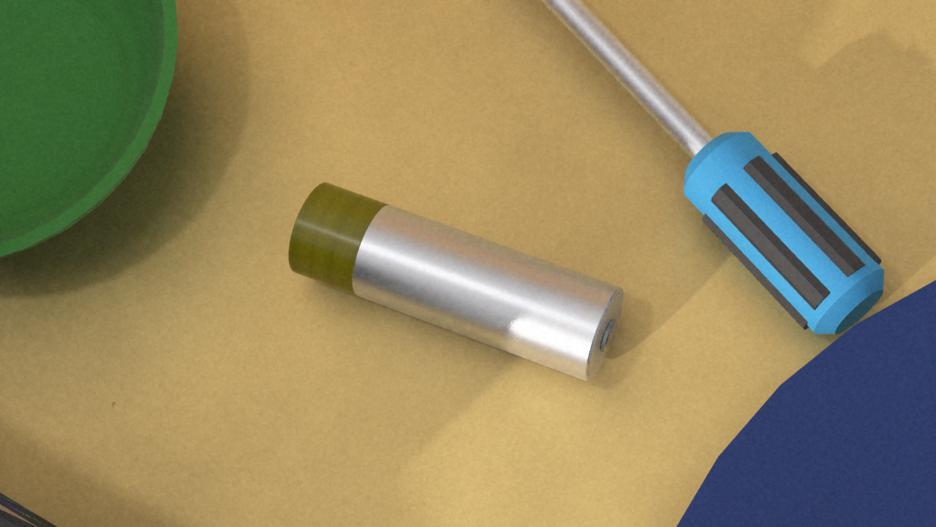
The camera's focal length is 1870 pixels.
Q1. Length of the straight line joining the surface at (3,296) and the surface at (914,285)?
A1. approximately 20.3 cm

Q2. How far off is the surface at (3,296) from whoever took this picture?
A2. approximately 42.9 cm

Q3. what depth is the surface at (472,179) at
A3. approximately 41.9 cm

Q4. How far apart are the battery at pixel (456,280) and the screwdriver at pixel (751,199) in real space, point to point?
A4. approximately 6.3 cm

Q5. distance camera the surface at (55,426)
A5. approximately 41.7 cm

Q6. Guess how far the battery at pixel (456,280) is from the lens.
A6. approximately 39.1 cm

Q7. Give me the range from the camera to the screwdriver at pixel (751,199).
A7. approximately 38.7 cm

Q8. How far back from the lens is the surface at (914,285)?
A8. approximately 39.6 cm

